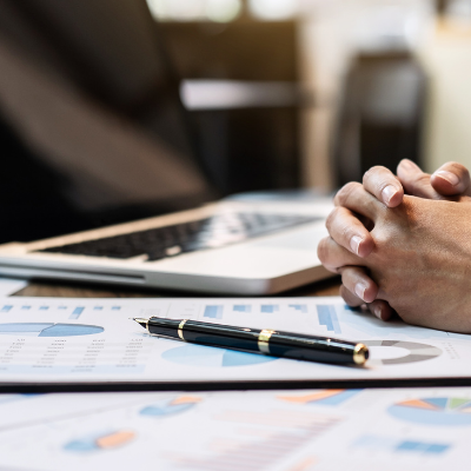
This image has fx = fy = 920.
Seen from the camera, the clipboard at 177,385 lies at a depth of 400 mm.
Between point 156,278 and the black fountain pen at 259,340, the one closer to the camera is the black fountain pen at 259,340.
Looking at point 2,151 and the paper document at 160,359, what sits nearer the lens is the paper document at 160,359.
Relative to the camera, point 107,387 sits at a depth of 399 mm.
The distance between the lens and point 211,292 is 567 mm.
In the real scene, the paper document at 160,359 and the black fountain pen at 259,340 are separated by 47 mm, point to point.
